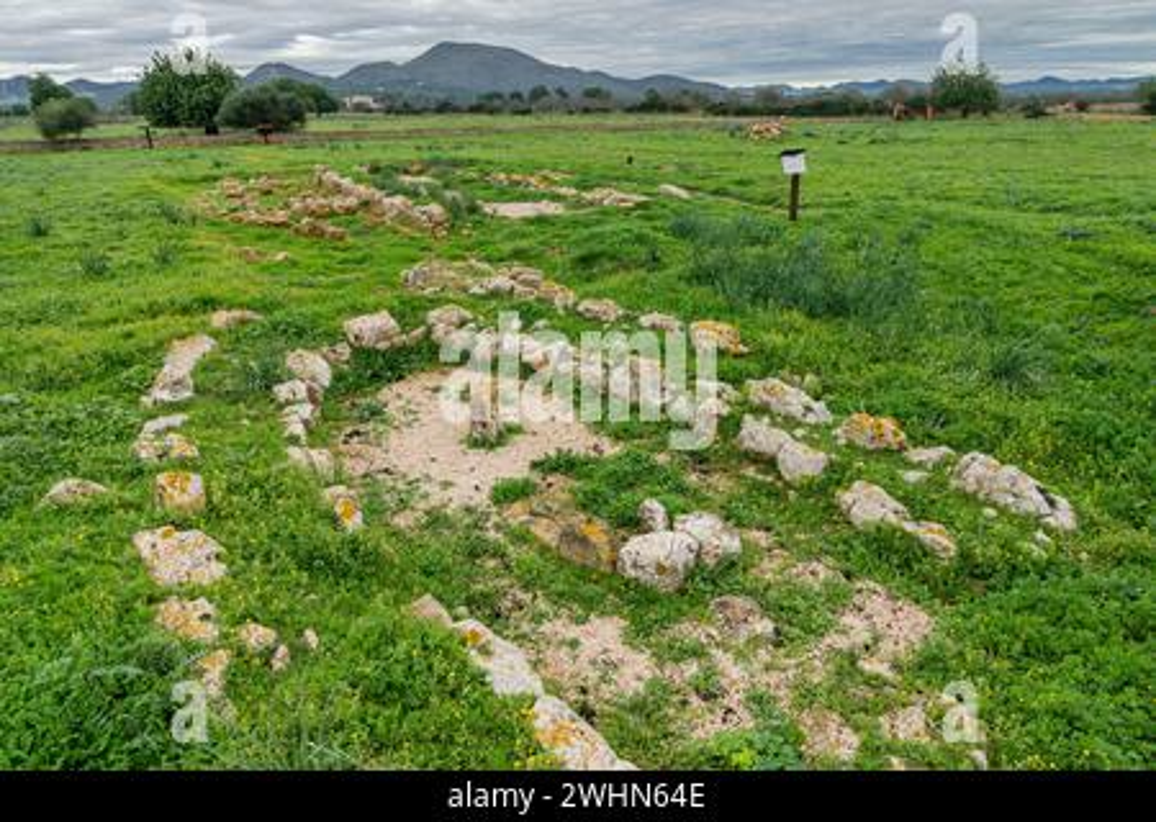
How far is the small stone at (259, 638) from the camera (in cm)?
660.2
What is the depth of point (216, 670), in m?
6.168
